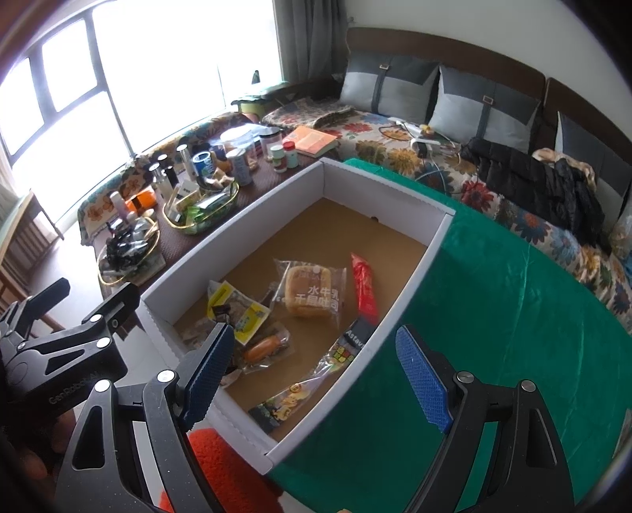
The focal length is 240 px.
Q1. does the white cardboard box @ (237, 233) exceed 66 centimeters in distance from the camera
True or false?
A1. False

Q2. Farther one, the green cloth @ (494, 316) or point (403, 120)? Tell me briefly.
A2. That would be point (403, 120).

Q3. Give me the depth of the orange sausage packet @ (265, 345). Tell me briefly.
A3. Looks like 34.9 centimeters.

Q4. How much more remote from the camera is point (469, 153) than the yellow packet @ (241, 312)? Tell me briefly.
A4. 42.5 centimeters more distance.

